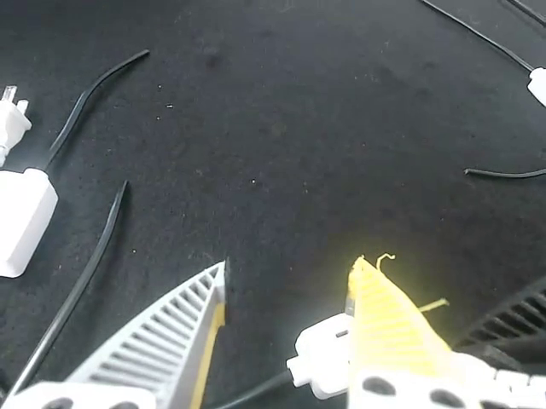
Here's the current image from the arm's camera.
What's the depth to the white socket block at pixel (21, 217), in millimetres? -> 184 millimetres.
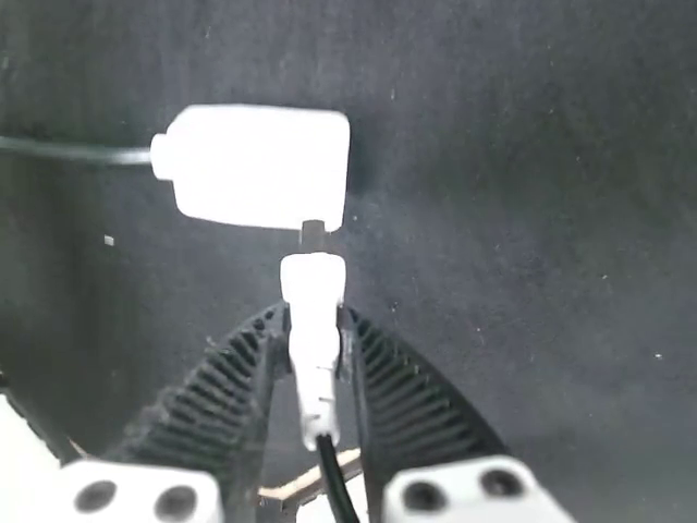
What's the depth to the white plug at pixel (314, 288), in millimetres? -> 123 millimetres.
